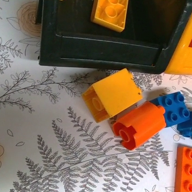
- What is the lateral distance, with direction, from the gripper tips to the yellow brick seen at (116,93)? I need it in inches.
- right: 0.7 inches
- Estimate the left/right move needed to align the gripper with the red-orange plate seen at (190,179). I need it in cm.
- right: 9.6 centimetres
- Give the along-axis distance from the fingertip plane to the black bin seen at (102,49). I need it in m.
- 0.111 metres
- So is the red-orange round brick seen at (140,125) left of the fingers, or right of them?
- right
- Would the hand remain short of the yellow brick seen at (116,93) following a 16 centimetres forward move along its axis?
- nope
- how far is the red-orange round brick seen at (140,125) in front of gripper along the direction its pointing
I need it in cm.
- 8.9 centimetres
